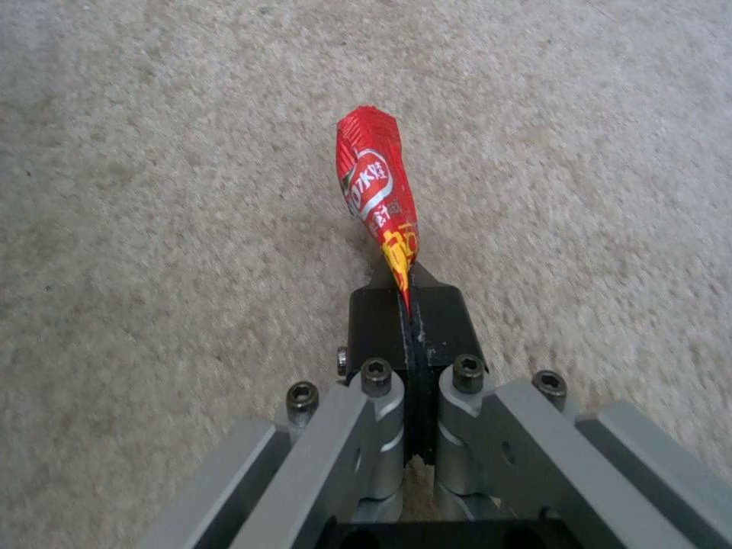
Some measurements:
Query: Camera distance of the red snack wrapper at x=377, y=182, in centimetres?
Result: About 12.7 cm.
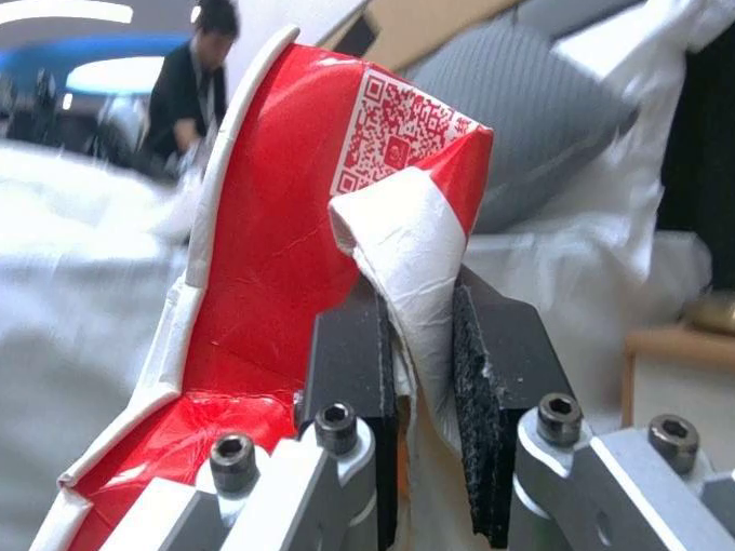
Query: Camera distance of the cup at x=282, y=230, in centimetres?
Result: About 15.7 cm.
